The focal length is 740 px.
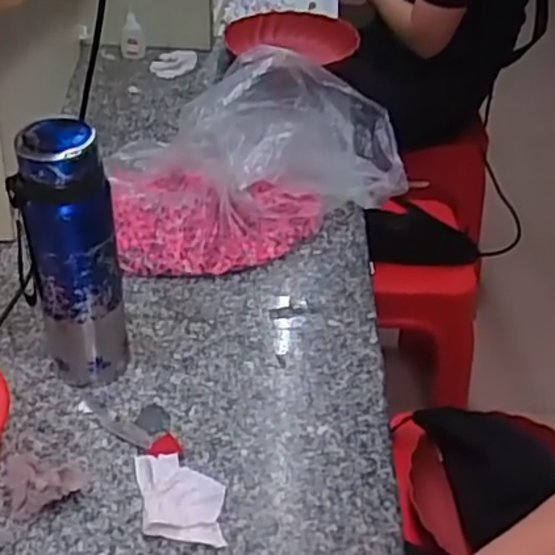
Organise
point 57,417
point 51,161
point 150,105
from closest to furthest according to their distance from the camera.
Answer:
point 51,161 → point 57,417 → point 150,105

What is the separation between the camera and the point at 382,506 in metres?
0.67

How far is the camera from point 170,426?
2.369ft

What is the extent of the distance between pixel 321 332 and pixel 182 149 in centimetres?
33.2

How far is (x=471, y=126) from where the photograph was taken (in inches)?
67.57

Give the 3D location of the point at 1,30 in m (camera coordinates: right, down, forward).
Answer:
(-0.460, -0.412, 1.201)

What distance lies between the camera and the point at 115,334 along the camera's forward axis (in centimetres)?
74.8

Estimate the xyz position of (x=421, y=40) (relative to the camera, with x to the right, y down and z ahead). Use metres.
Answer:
(0.282, -0.467, 1.473)

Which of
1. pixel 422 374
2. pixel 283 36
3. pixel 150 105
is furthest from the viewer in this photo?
pixel 422 374

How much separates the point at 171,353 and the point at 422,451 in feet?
1.24

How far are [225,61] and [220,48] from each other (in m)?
0.06

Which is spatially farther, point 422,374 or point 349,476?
point 422,374

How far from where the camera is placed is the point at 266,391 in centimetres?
76.4

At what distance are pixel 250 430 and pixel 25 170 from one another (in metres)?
0.33

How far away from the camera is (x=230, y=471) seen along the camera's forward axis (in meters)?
0.69

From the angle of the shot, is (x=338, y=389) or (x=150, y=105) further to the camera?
(x=150, y=105)

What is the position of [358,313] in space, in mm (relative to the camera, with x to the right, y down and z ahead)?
(92, 41, 860)

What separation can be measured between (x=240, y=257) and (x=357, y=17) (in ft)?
3.08

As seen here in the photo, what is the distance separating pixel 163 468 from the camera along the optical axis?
2.201 ft

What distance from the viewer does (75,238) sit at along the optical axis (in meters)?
0.63

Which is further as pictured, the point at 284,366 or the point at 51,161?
the point at 284,366

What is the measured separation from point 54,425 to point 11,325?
15.8 cm

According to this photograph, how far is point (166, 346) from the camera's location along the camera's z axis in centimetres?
80.3
